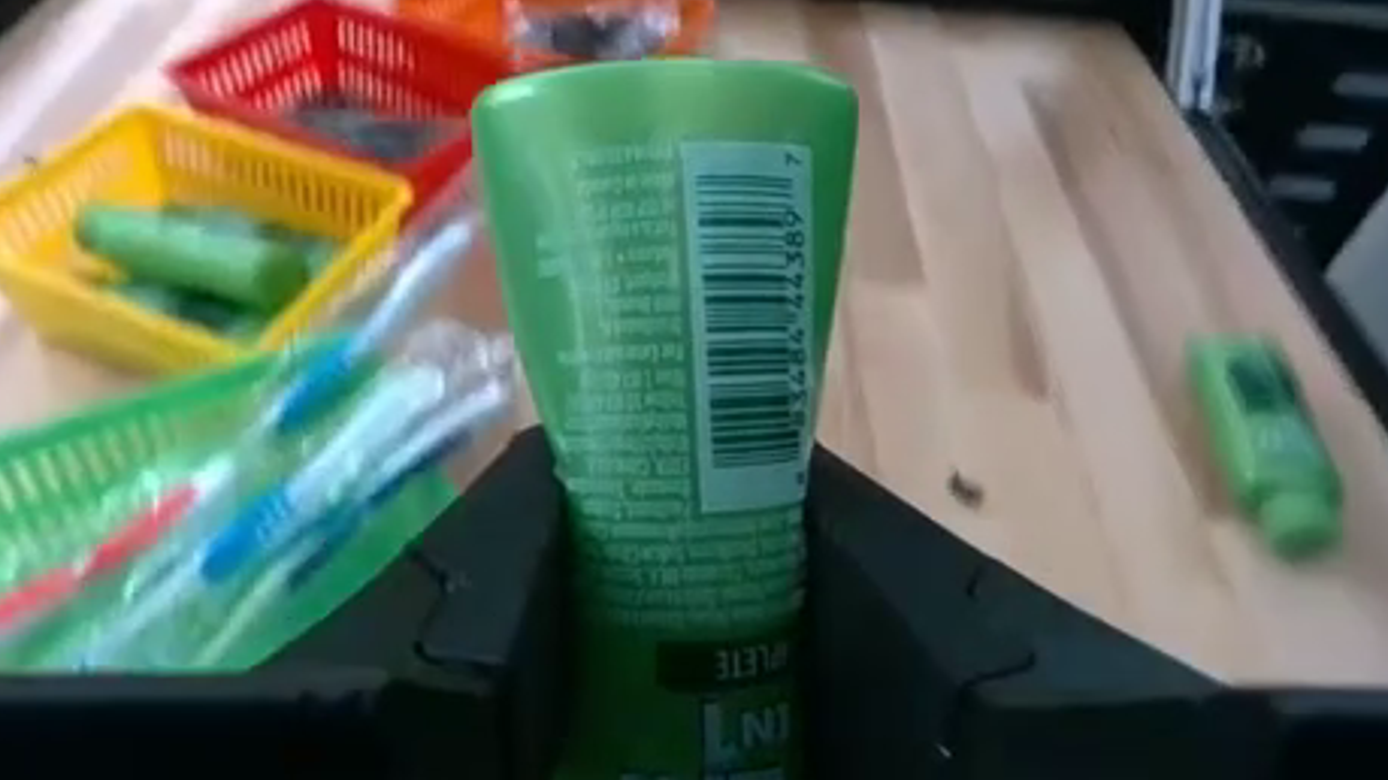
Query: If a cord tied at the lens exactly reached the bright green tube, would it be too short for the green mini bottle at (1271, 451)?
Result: Yes
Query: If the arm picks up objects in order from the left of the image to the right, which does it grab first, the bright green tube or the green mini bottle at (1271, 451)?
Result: The bright green tube
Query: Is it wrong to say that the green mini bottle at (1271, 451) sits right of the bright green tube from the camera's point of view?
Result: No
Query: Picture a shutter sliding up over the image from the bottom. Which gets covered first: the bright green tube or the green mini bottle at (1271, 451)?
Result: The green mini bottle
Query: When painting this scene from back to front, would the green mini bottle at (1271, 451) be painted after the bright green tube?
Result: No
